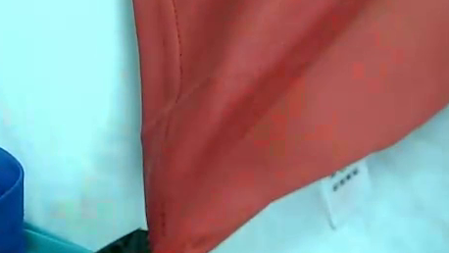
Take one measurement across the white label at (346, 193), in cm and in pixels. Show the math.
Physical span: about 1.6 cm
Edges: (325, 200), (371, 187)
Apparent span = sqrt((371 - 325)^2 + (200 - 187)^2) = 48 px
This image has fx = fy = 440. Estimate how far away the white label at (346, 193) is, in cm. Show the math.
Distance from the camera = focal length * physical span / apparent span = 440 * 1.6 / 48 = 14.7 cm
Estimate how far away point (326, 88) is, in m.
0.133
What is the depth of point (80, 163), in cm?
18.5
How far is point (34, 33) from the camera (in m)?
0.194
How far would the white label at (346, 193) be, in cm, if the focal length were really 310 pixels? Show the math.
Distance from the camera = focal length * physical span / apparent span = 310 * 1.6 / 48 = 10.3 cm
